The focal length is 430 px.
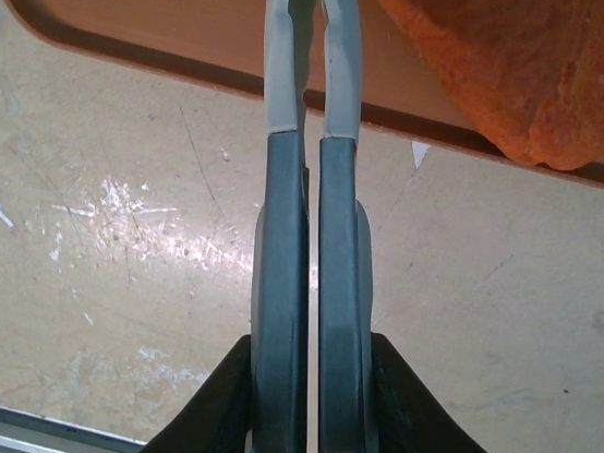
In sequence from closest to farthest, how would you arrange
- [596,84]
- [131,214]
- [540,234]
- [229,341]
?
[596,84]
[540,234]
[131,214]
[229,341]

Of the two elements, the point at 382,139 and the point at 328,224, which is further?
the point at 382,139

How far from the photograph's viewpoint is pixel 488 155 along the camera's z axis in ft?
0.630

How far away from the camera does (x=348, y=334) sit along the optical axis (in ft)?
0.251

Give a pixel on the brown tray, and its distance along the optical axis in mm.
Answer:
(154, 6), 196 mm

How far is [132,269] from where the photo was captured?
25.0cm

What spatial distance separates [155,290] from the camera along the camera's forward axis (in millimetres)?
253

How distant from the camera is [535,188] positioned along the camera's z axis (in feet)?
0.683

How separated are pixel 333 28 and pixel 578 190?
175mm

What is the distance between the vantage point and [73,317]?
267 mm

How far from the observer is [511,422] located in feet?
0.844

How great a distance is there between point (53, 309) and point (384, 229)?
0.208m

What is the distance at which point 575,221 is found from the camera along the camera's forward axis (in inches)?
8.32

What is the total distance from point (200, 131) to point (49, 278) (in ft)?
0.443

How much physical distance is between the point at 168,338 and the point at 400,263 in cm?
14.7

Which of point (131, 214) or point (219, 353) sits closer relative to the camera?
point (131, 214)

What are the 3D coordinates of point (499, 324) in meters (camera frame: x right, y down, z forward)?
(0.109, 0.054, 0.236)

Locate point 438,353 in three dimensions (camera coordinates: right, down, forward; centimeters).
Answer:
(7.9, 7.2, 24.6)
